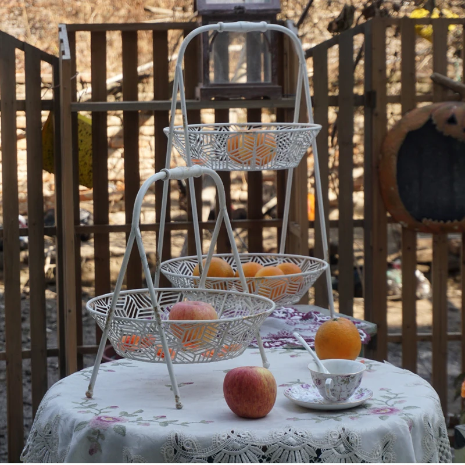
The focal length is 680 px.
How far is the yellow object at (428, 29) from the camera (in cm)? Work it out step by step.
Edge pixels: (410, 17), (457, 17)
Physical span: about 27.5 cm
Span in pixels = 457 - 410 = 47 px
Distance from the camera = focal length * physical span / span in pixels = 680 * 27.5 / 47 = 397.9 cm
